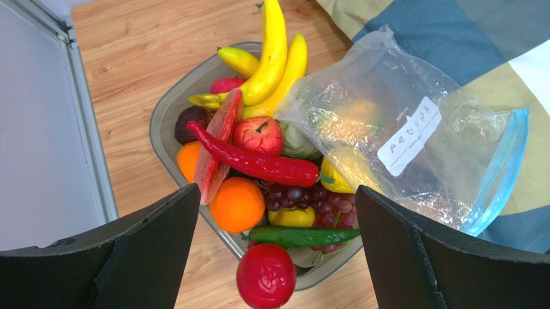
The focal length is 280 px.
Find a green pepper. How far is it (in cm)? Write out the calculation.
Position in the image: (291, 237)
Edge pixels: (248, 235), (349, 240)
Span in pixels = sqrt((349 - 248)^2 + (240 - 235)^2) = 101 px
True span ≈ 13.8 cm
Distance = focal length * true span / span in pixels = 280 * 13.8 / 101 = 38.3 cm
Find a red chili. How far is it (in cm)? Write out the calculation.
Position in the image: (285, 171)
Edge pixels: (199, 140), (316, 181)
Span in pixels = sqrt((316 - 199)^2 + (181 - 140)^2) = 124 px
True span ≈ 14.2 cm
Distance = focal length * true span / span in pixels = 280 * 14.2 / 124 = 32.1 cm
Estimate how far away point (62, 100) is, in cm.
53.2
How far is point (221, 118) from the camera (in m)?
0.360
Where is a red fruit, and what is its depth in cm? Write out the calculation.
Position in the image: (266, 271)
Edge pixels: (236, 276), (296, 276)
Span in pixels = 296 - 236 = 60 px
True span ≈ 7.2 cm
Distance = focal length * true span / span in pixels = 280 * 7.2 / 60 = 33.6 cm
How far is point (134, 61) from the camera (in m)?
0.525
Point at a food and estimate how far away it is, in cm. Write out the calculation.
Position in the image: (256, 133)
Edge pixels: (234, 129), (282, 138)
Span in pixels = sqrt((282 - 234)^2 + (138 - 129)^2) = 49 px
True span ≈ 6.2 cm
Distance = focal length * true span / span in pixels = 280 * 6.2 / 49 = 35.4 cm
